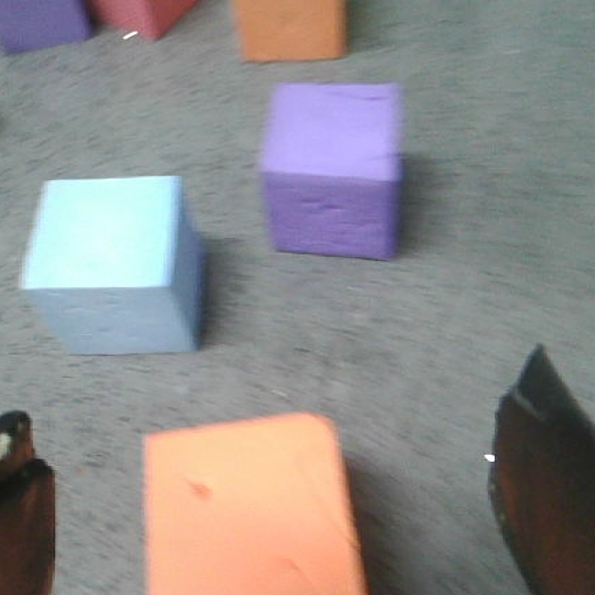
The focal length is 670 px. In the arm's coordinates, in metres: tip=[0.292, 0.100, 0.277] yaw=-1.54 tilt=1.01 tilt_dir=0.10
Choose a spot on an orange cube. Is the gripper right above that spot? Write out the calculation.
Orange cube: pixel (252, 533)
Going straight down, the gripper lands at: (310, 592)
Offset right in the image ≈ -0.016 m
Offset up in the image ≈ 0.018 m
Image right, in the arm's axes = (cos(yaw), sin(yaw)) = (cos(-1.54), sin(-1.54)) = (0.031, -1.000)
Image up, in the arm's axes = (-sin(yaw), cos(yaw)) = (1.000, 0.031)
Move = offset right × image right + offset up × image up = -0.016 × (0.031, -1.000) + 0.018 × (1.000, 0.031) = (0.018, 0.017) m
New position = tip + move = (0.292, 0.100) + (0.018, 0.017) = (0.310, 0.117) m
Distance to move = √(0.018² + 0.017²) = 0.025 m
Lined up (within 0.02 m)? 0.025 ≥ 0.02, so no
